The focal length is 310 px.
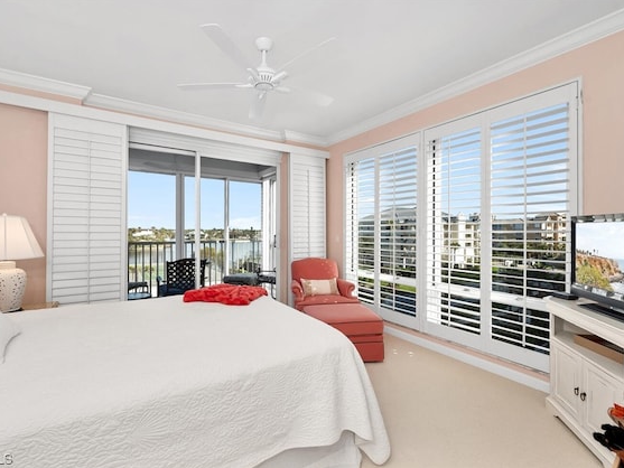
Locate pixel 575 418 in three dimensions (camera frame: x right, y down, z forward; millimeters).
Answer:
(1600, 1127, 2002)

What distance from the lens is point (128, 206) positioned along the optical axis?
3408 mm

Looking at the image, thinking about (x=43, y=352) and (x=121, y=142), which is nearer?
(x=43, y=352)

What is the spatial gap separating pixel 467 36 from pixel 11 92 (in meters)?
3.89

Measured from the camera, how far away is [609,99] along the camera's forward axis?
2.28 m

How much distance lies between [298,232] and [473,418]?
2971 millimetres

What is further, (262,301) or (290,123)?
(290,123)

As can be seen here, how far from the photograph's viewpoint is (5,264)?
2410 mm

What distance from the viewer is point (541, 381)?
8.45 feet

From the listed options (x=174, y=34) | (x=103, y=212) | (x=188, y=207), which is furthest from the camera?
(x=188, y=207)

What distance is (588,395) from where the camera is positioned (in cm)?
189

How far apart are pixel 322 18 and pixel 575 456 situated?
305 centimetres

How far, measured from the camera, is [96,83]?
287cm

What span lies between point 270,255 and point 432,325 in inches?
102

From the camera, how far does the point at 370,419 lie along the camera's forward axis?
1.66 meters

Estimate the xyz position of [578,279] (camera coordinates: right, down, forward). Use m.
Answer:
(1.76, 0.30, 2.18)

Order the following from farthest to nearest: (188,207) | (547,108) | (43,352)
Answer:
(188,207) → (547,108) → (43,352)

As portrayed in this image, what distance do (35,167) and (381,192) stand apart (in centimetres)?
370

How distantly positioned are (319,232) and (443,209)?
193 centimetres

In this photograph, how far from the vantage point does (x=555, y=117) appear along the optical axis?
8.35 ft

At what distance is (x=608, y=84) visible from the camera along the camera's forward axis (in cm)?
228

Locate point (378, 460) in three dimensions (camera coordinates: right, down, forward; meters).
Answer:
(0.34, 1.21, 1.67)

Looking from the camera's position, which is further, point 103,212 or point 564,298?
point 103,212
